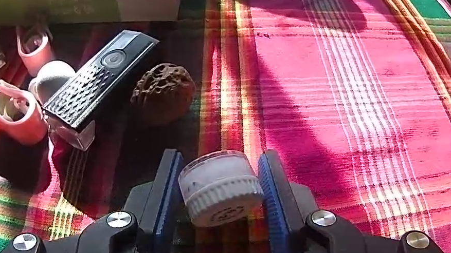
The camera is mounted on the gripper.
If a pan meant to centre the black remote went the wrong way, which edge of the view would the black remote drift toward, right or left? left
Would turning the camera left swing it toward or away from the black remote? toward
